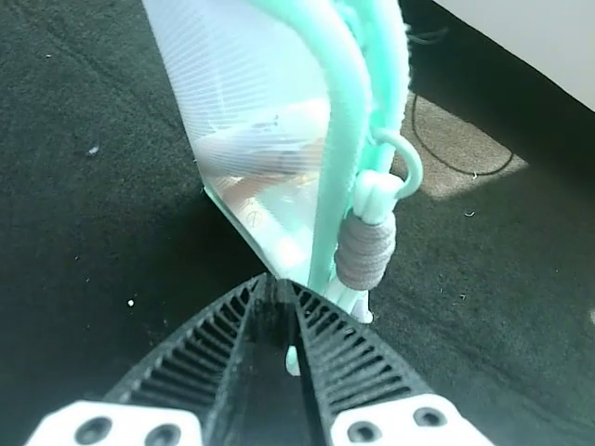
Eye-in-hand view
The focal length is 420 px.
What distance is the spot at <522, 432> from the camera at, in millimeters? approximately 276 millimeters
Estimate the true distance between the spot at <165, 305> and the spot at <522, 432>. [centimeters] approximately 24.7 centimeters
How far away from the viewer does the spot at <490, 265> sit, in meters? approximately 0.328 meters
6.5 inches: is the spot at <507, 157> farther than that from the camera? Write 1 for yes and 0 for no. 1
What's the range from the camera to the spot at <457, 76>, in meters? approximately 0.418 meters
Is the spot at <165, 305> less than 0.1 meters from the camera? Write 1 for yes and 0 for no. 0
